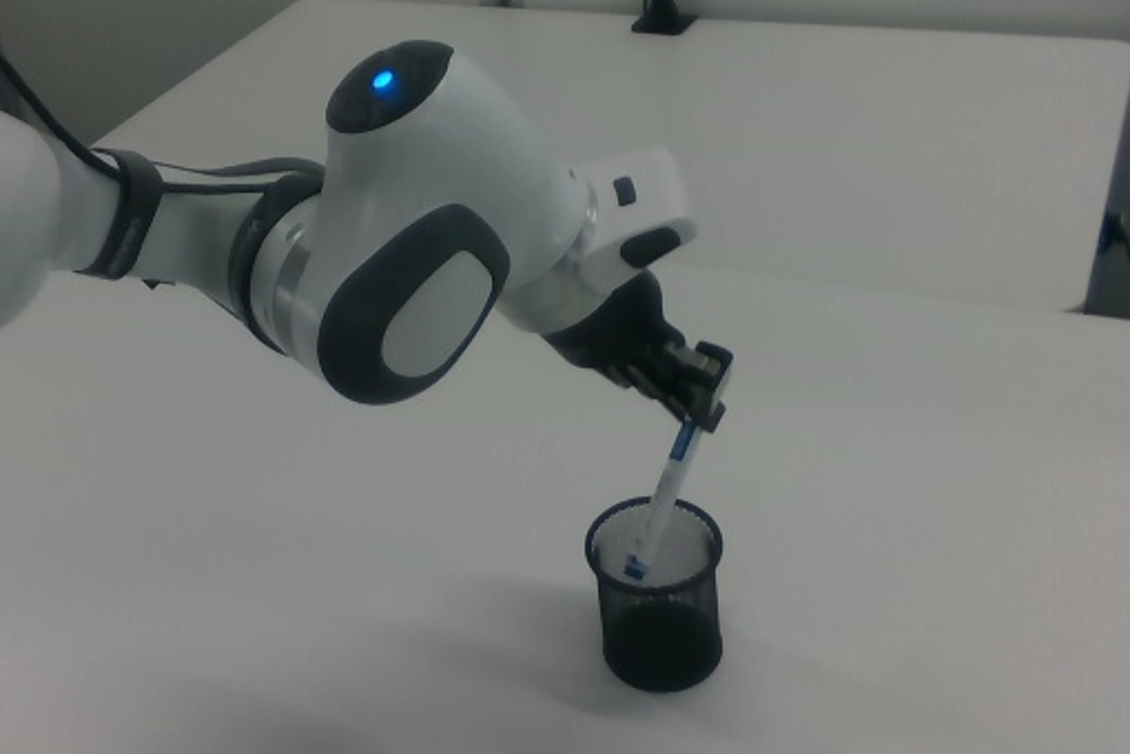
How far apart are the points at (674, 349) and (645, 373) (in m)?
0.03
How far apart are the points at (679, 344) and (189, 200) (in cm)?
29.9
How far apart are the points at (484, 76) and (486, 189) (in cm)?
5.6
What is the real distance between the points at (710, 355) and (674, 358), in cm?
2.1
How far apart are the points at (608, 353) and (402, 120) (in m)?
0.22
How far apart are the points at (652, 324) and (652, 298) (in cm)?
1.6
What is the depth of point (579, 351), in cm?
78.3
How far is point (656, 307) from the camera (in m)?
0.79
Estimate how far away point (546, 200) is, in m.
0.70
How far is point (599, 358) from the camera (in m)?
0.79
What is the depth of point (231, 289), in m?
0.72
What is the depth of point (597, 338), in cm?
77.1
